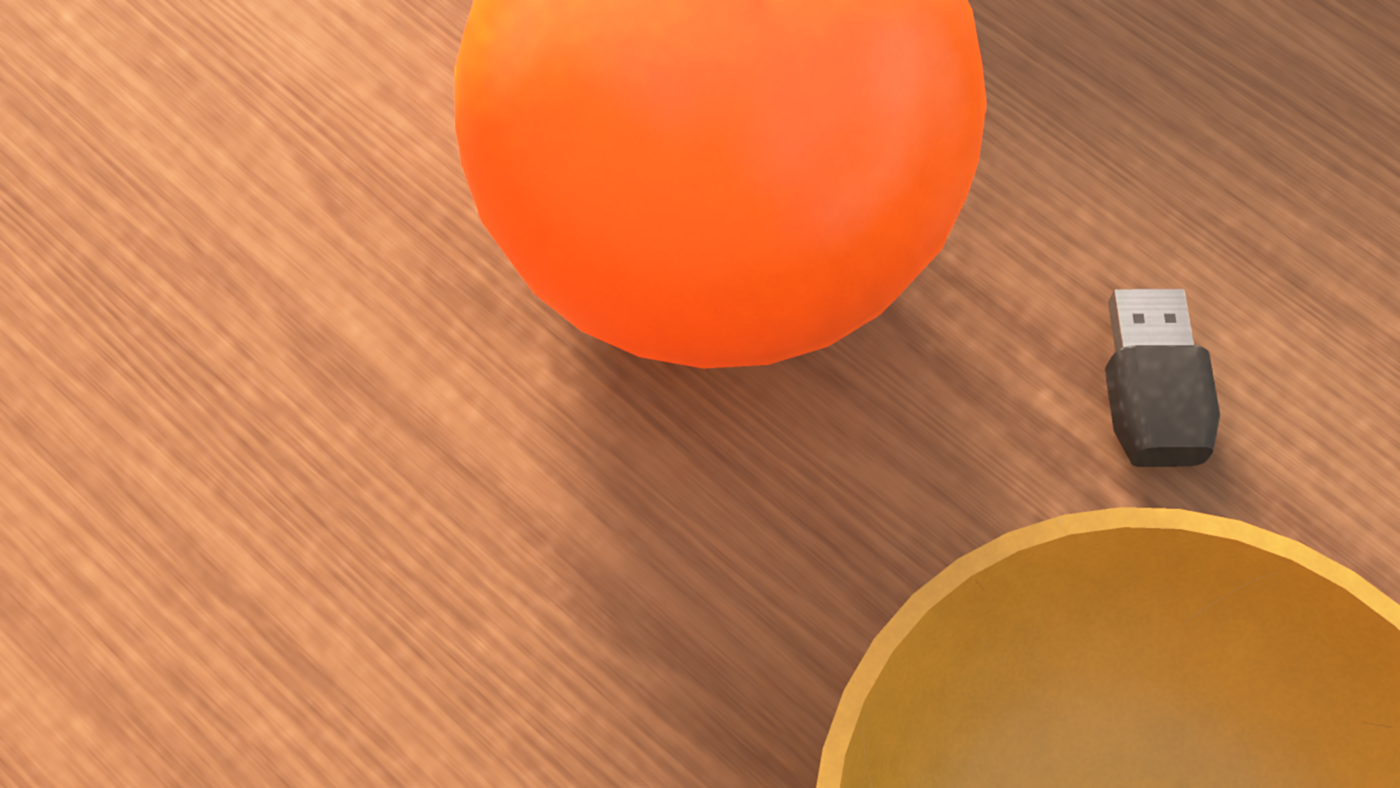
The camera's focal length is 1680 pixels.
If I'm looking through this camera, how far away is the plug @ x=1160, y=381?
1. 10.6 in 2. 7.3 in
1
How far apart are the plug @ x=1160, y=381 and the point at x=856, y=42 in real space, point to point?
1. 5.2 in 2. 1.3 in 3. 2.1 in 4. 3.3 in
4
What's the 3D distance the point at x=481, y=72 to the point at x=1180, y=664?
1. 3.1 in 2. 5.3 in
2
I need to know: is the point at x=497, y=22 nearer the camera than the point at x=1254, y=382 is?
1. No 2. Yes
2
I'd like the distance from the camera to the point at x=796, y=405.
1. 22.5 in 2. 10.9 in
2
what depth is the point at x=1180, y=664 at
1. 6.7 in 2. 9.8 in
2
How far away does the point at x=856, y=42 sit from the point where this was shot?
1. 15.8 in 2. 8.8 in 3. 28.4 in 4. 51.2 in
2
